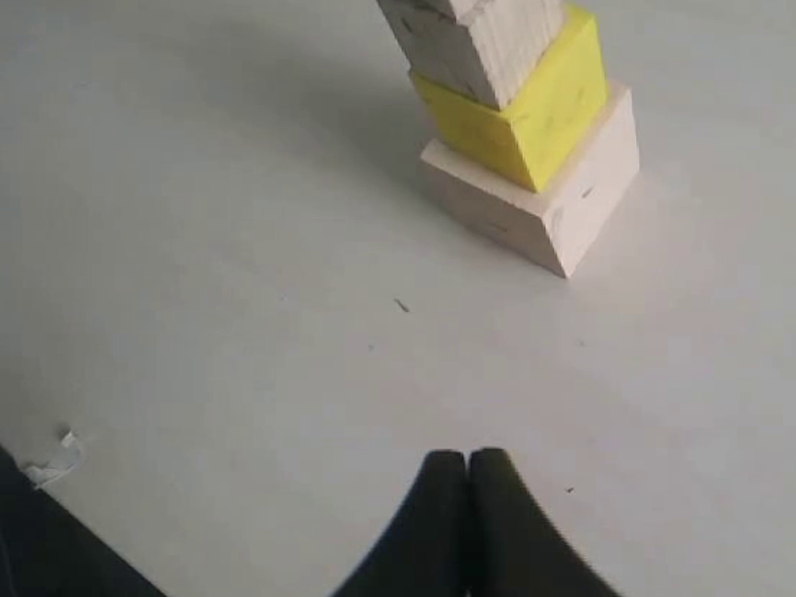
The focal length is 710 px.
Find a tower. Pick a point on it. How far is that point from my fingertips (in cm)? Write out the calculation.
Where the fingertips would meet: at (466, 505), depth: about 12.0 cm
Tower: at (521, 125), depth: about 30.4 cm
Ahead = object depth - fingertip depth = 30.4 - 12.0 = 18.4 cm
Right of the fingertips: about 2.6 cm
Down from the fingertips: about -11.1 cm
Distance = sqrt(ahead^2 + right^2 + down^2) = sqrt(18.4^2 + 2.6^2 + (-11.1)^2) = 21.6 cm
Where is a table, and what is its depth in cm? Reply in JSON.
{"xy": [218, 276], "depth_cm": 50.0}
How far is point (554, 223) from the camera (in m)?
0.361
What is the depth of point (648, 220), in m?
0.414
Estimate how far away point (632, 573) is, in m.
0.356
